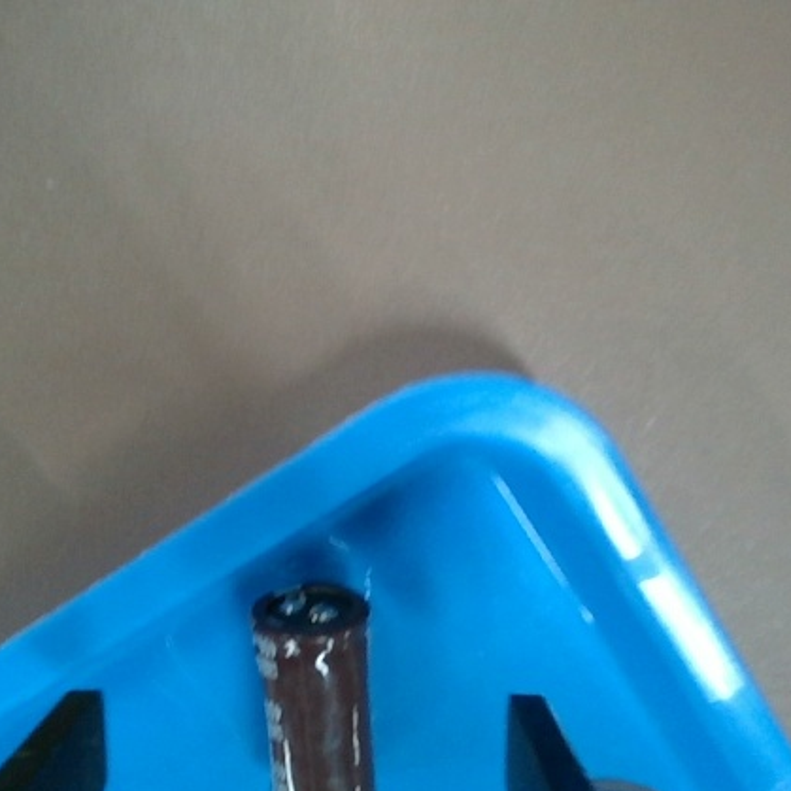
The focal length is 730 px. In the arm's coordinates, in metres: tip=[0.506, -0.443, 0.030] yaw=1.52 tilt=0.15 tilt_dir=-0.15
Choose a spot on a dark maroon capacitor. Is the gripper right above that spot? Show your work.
Dark maroon capacitor: pixel (310, 627)
Going straight down, the gripper lands at: (306, 727)
Gap right in the image ≈ 0.001 m
Gap up in the image ≈ 0.023 m
Image right, in the arm's axes = (cos(yaw), sin(yaw)) = (cos(1.52), sin(1.52)) = (0.051, 0.999)
Image up, in the arm's axes = (-sin(yaw), cos(yaw)) = (-0.999, 0.051)
Move = gap right × image right + gap up × image up = 0.001 × (0.051, 0.999) + 0.023 × (-0.999, 0.051) = (-0.023, 0.002) m
Goal = tip + move = (0.506, -0.443) + (-0.023, 0.002) = (0.483, -0.441) m
Distance to move = √((-0.023)² + 0.002²) = 0.023 m
Lined up (within 0.02 m)? 0.023 ≥ 0.02, so no
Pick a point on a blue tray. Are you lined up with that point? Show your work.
Blue tray: pixel (472, 504)
Going straight down, the gripper lands at: (306, 727)
Gap right in the image ≈ 0.041 m
Gap up in the image ≈ 0.044 m
Image right, in the arm's axes = (cos(yaw), sin(yaw)) = (cos(1.52), sin(1.52)) = (0.051, 0.999)
Image up, in the arm's axes = (-sin(yaw), cos(yaw)) = (-0.999, 0.051)
Move = gap right × image right + gap up × image up = 0.041 × (0.051, 0.999) + 0.044 × (-0.999, 0.051) = (-0.042, 0.043) m
Goal = tip + move = (0.506, -0.443) + (-0.042, 0.043) = (0.464, -0.400) m
Distance to move = √((-0.042)² + 0.043²) = 0.060 m
Lined up (within 0.02 m)? 0.060 ≥ 0.02, so no
